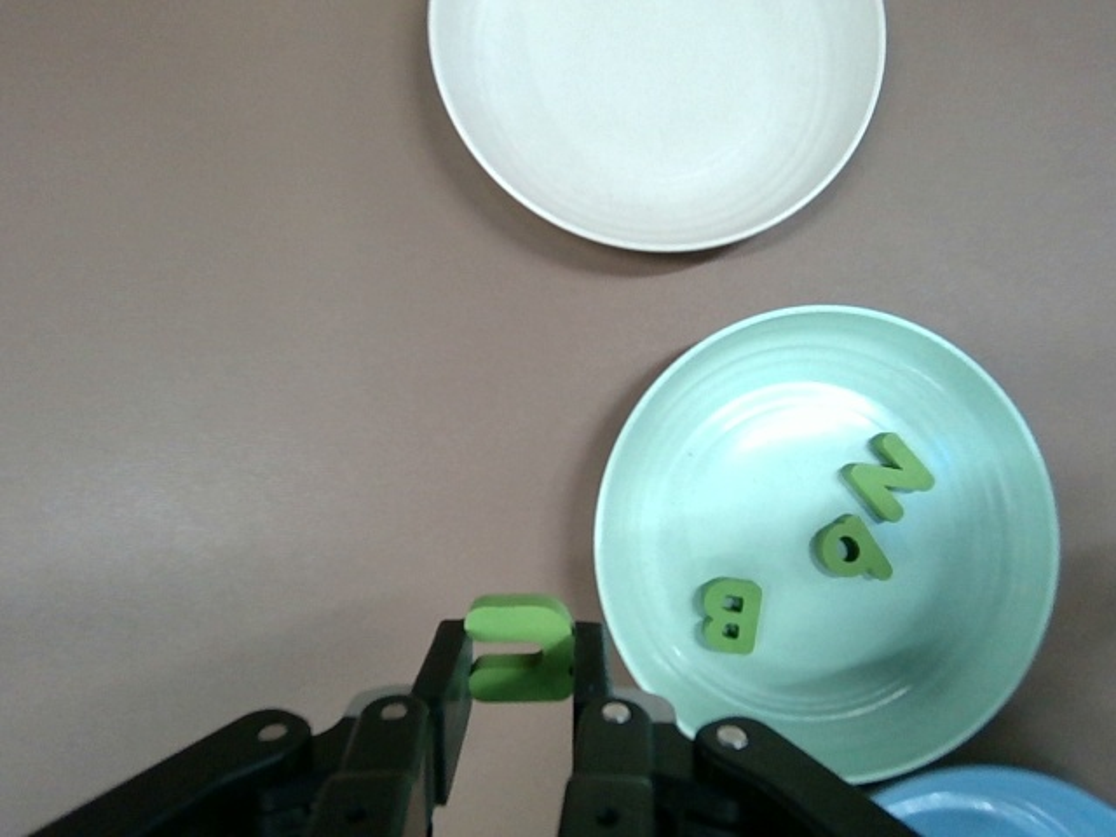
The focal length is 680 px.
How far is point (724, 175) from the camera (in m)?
0.309
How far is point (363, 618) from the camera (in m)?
0.295
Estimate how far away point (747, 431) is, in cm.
30.3
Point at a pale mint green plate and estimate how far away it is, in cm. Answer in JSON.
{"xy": [874, 672], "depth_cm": 29.8}
